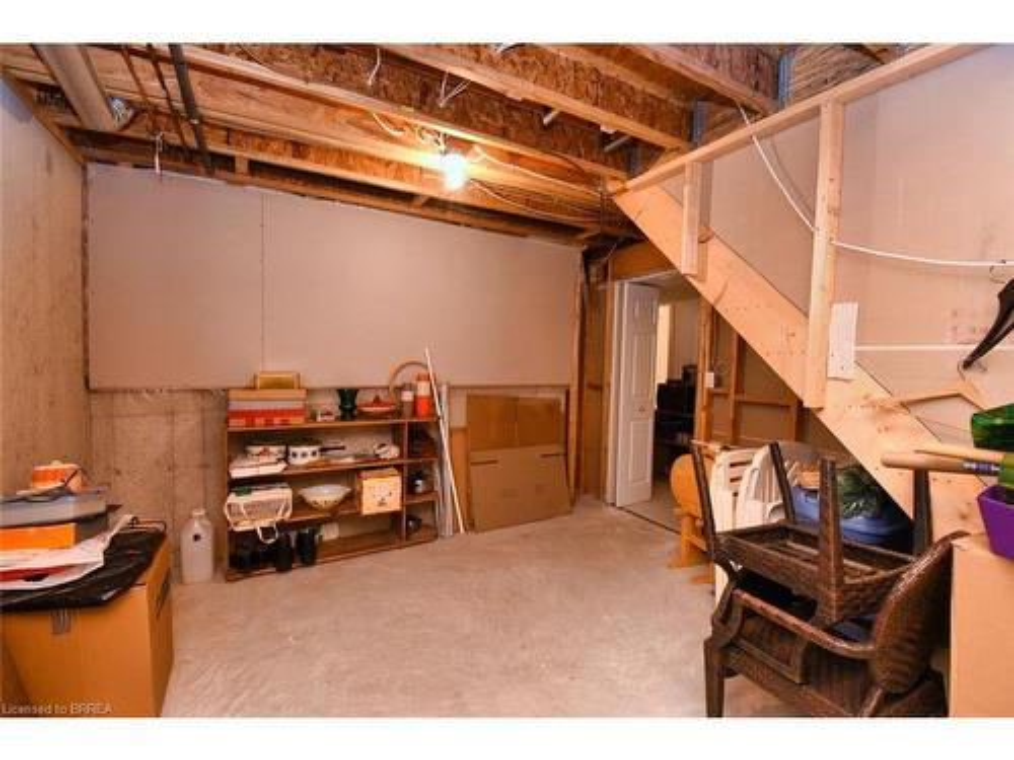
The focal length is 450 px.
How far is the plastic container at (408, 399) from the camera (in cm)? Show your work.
Edge pixels: (407, 384), (407, 418)
Physical span ≈ 25.1 cm
Span in pixels = 418 − 384 = 34 px
Depth = focal length × physical span / span in pixels = 450 × 25.1 / 34 = 332.2 cm
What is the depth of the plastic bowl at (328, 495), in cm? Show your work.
Edge pixels: (298, 494), (351, 489)
Physical span ≈ 34.5 cm
Span in pixels = √((351 − 298)² + (494 − 489)²) = 53 px
Depth = focal length × physical span / span in pixels = 450 × 34.5 / 53 = 292.9 cm
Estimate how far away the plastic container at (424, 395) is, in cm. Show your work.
Edge pixels: (424, 372), (424, 418)
Physical span ≈ 34.3 cm
Span in pixels = 418 − 372 = 46 px
Depth = focal length × physical span / span in pixels = 450 × 34.3 / 46 = 335.5 cm
